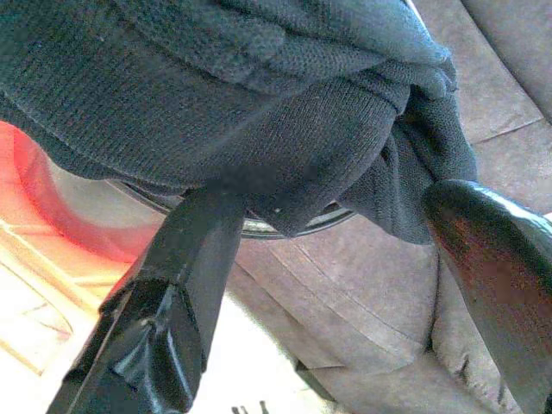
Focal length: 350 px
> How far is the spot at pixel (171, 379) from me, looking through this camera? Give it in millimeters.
61 millimeters
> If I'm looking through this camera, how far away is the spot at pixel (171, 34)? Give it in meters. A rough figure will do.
0.06 meters
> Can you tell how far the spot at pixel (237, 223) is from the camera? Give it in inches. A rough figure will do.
4 inches
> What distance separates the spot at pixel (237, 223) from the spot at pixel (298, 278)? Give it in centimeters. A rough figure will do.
51 centimeters
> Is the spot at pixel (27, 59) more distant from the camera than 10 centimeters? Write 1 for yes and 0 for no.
0
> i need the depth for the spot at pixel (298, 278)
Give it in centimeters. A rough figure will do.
59 centimeters
